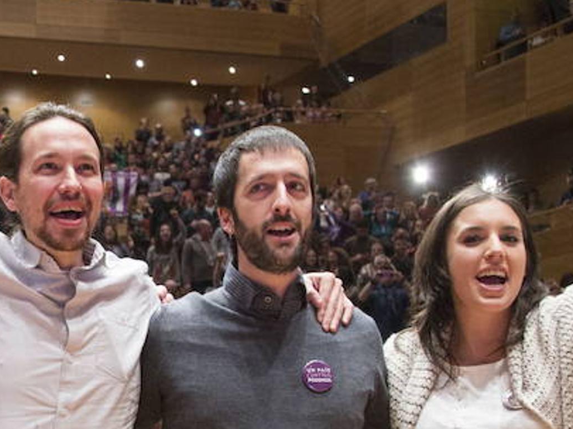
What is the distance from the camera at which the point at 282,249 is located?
290 centimetres

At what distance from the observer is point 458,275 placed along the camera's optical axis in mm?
3095

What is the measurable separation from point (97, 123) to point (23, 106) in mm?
1782

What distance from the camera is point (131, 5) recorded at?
21.0 meters

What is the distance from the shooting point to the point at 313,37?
22.2 meters

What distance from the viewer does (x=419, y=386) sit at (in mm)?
3056

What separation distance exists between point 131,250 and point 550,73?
7911 millimetres

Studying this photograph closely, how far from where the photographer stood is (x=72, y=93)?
2404 centimetres

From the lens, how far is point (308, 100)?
22.2 m

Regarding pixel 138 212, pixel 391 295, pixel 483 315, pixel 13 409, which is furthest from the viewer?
pixel 138 212

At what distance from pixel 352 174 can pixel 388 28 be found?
3.00m

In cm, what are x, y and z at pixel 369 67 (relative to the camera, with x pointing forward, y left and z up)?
(2160, -170, 305)

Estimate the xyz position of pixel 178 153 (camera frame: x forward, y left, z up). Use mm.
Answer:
(17182, 1767, 1002)

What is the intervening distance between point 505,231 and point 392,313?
20.3ft

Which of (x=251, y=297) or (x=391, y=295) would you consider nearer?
(x=251, y=297)

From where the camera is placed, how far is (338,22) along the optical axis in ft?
71.6

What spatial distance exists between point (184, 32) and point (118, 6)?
1424 mm

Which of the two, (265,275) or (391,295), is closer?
(265,275)

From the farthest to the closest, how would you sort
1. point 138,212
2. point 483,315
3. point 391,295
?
point 138,212, point 391,295, point 483,315

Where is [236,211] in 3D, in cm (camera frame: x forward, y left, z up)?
(297, 14, 1)

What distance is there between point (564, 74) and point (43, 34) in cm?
1024

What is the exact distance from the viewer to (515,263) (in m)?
3.03
